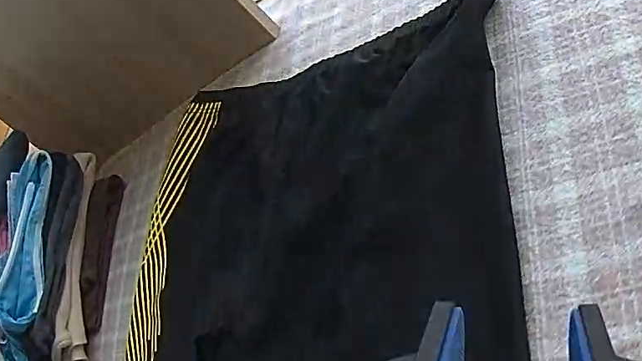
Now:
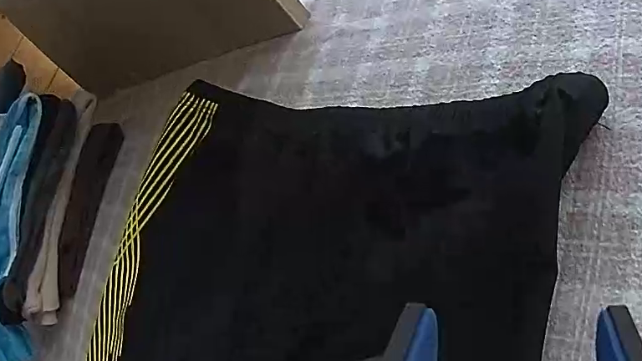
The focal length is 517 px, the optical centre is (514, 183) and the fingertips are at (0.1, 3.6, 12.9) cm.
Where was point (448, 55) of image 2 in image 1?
[394, 6]
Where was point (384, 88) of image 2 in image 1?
[353, 39]
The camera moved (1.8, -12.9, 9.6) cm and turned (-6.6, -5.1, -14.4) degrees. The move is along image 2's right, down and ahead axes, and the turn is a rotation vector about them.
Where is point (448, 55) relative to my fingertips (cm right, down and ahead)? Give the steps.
In image 1: (394, 6)
Lens distortion: too large to triangulate
Estimated depth ~ 27.4 cm
Right of the camera ~ -3.6 cm
Down from the camera ~ -7.0 cm
From the fingertips = (right, down, depth) - fingertips = (-3.6, -7.0, 27.4) - (0.1, 3.6, 12.9) = (-3.7, -10.6, 14.5) cm
Between the fingers? no
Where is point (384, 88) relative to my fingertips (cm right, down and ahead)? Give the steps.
In image 1: (353, 39)
Lens distortion: too large to triangulate
Estimated depth ~ 28.5 cm
Right of the camera ~ -7.5 cm
Down from the camera ~ -5.4 cm
From the fingertips = (right, down, depth) - fingertips = (-7.5, -5.4, 28.5) - (0.1, 3.6, 12.9) = (-7.6, -9.0, 15.6) cm
Between the fingers? no
